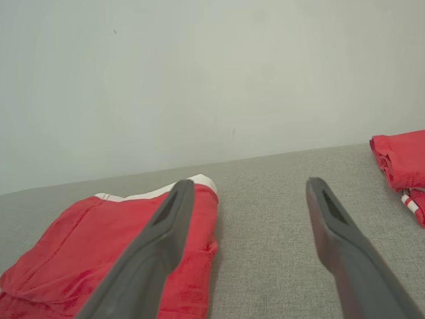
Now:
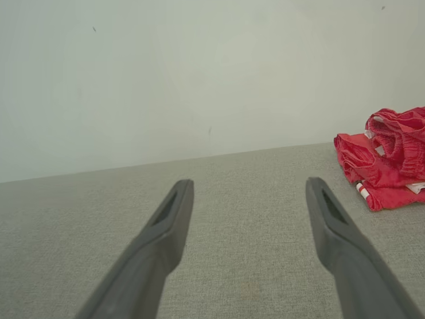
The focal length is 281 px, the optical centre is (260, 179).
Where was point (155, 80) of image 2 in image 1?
[176, 82]
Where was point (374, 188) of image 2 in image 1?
[424, 198]
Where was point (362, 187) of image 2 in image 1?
[410, 198]
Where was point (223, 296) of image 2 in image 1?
out of view
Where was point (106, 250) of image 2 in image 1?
hidden
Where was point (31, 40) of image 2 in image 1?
[54, 46]
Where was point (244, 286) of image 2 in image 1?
[277, 316]
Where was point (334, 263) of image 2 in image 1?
on the gripper
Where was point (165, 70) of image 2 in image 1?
[187, 71]
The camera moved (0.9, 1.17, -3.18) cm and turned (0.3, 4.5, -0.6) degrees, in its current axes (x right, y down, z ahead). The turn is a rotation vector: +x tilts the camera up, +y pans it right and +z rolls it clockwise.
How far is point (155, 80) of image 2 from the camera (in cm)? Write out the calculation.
Match in image 1: (176, 82)
Lens distortion: small
With the camera's turn undone = (176, 82) rotated by (-0.3, -4.5, 0.6) degrees = (153, 80)
Parallax in x = 153 − 155 = -2 px, too small to triangulate
Depth by eye ≈ 60.0 cm
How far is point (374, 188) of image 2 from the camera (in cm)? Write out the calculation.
Match in image 1: (424, 198)
Lens distortion: small
With the camera's turn undone = (424, 198) rotated by (-0.3, -4.5, 0.6) degrees = (396, 200)
Parallax in x = 396 − 374 = 22 px
Pixels from centre = 396 − 260 = 136 px
Depth = (focal length × move right − pixels from centre × move ahead) / parallax = (281 × 0.9 − 136 × (-3.18)) / 22 = (252.9 − (-432.48)) / 22 = 685.38 / 22 = 31.2 cm
